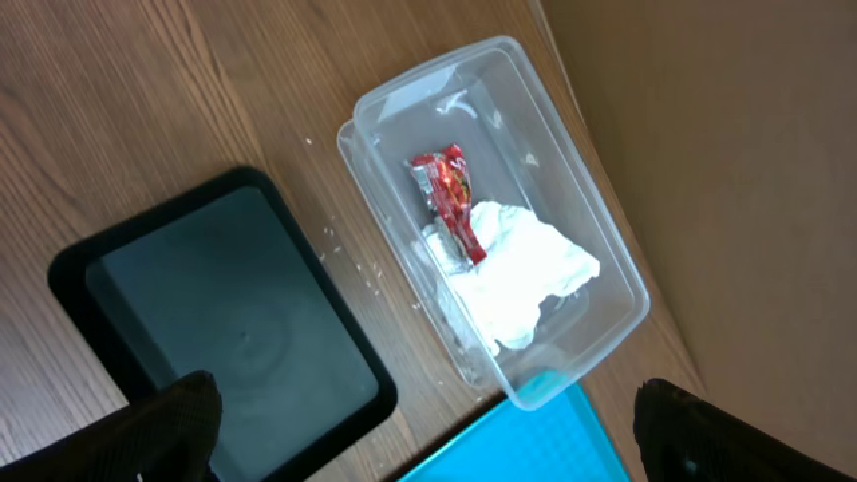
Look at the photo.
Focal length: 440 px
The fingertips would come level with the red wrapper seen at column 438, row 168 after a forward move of 15in.
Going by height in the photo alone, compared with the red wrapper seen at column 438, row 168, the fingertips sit lower.
